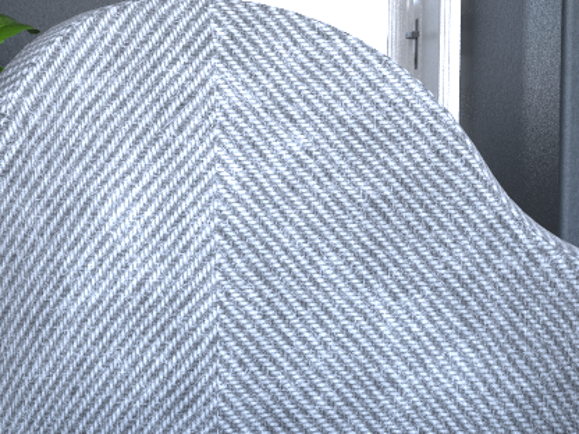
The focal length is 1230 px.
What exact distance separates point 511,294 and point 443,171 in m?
0.13

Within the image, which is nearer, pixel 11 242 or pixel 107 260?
pixel 11 242

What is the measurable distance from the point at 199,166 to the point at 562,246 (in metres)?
0.33

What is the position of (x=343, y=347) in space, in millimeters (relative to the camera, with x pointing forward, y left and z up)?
(1139, -49, -118)

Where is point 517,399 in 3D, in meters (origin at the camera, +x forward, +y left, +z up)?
(1.09, -0.20, -0.16)

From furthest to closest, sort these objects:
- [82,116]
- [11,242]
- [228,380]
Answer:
1. [228,380]
2. [82,116]
3. [11,242]

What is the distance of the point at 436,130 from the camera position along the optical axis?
112 centimetres

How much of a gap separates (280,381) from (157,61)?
0.31m

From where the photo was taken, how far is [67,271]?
40.4 inches

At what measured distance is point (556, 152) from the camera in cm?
323

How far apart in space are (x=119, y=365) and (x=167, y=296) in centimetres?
7

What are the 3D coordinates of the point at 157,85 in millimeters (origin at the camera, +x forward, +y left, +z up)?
(1103, 117, 118)

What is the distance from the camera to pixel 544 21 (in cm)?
332

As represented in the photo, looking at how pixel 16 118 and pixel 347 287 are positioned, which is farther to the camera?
pixel 347 287

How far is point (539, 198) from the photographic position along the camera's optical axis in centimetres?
338

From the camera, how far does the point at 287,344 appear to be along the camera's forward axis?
114cm

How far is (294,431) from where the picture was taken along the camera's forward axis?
1140 mm

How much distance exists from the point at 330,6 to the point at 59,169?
25.8 ft

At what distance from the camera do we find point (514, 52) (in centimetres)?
361

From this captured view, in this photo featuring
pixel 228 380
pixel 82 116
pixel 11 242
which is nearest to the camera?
pixel 11 242

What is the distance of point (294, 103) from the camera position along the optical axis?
1.15 m

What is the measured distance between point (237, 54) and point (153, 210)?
17cm
